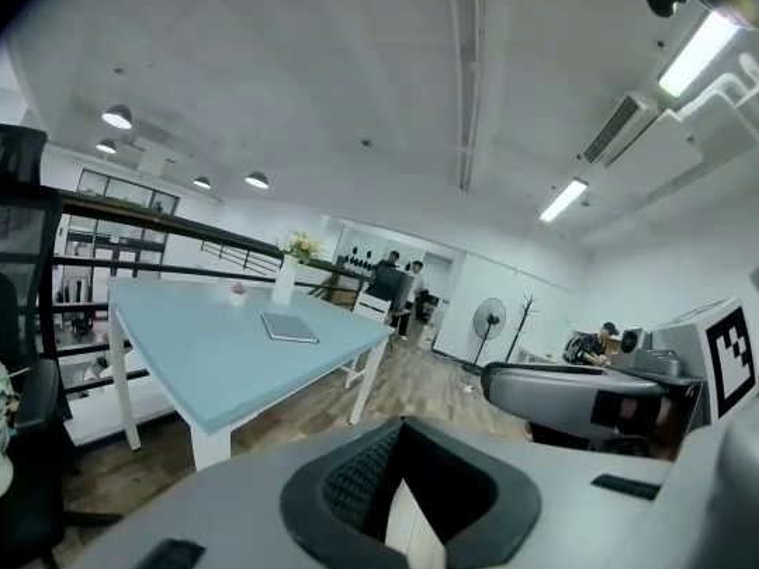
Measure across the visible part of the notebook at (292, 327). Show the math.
Real size ≈ 15.9 cm
Endpoints: (263, 324), (311, 330)
Apparent size = √((311 − 263)² + (330 − 324)²) = 48 px
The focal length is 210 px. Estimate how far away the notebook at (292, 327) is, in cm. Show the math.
Distance from the camera = focal length × real size ÷ apparent size = 210 × 15.9 ÷ 48 = 69.6 cm
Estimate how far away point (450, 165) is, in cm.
341.6
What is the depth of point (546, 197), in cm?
311.0
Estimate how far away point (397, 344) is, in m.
3.927
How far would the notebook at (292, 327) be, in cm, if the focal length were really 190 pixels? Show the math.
Distance from the camera = focal length × real size ÷ apparent size = 190 × 15.9 ÷ 48 = 62.9 cm
